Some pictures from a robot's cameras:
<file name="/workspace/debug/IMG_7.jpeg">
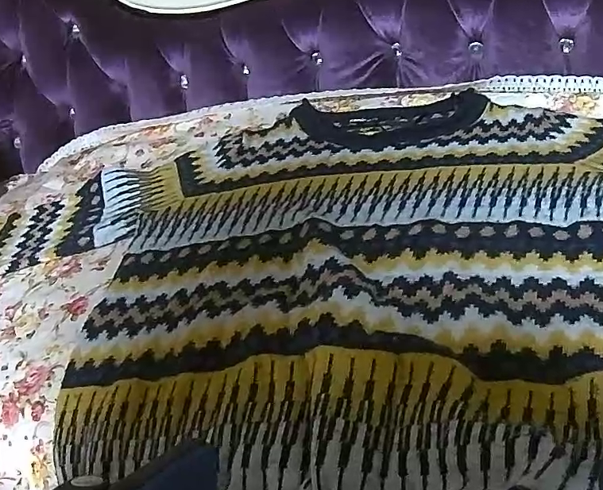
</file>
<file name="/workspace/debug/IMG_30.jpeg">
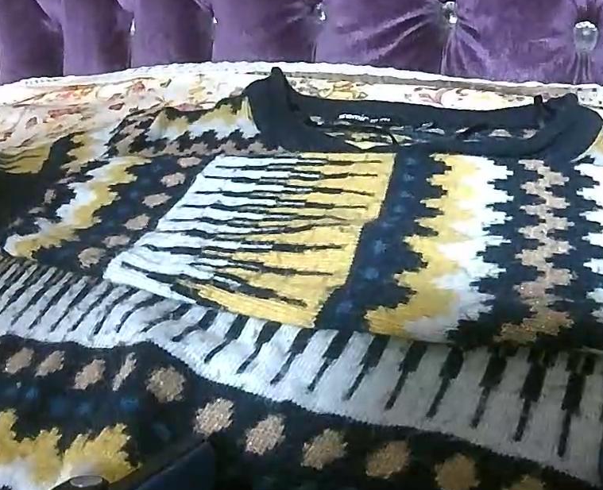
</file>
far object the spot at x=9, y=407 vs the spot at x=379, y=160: the spot at x=379, y=160
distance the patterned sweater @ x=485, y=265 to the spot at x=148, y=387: 0.106 m
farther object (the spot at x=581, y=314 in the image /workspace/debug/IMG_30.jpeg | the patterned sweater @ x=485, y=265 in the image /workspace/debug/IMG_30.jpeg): the patterned sweater @ x=485, y=265 in the image /workspace/debug/IMG_30.jpeg
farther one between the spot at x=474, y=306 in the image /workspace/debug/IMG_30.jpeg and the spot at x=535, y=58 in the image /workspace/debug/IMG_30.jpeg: the spot at x=535, y=58 in the image /workspace/debug/IMG_30.jpeg
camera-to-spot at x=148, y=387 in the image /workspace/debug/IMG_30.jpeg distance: 0.155 m
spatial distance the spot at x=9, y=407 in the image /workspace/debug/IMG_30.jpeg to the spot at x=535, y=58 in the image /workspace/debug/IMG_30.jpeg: 0.318 m
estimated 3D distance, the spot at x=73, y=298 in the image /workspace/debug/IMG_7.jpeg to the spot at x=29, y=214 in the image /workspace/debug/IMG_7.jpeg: 0.208 m
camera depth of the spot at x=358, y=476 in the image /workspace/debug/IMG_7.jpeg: 0.261 m
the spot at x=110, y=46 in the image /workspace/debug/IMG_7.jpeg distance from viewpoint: 0.749 m
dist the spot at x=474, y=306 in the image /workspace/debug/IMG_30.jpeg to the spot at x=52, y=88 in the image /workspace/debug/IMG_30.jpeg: 0.464 m
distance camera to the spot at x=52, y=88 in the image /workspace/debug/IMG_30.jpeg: 0.492 m
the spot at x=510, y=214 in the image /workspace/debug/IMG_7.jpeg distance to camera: 0.386 m
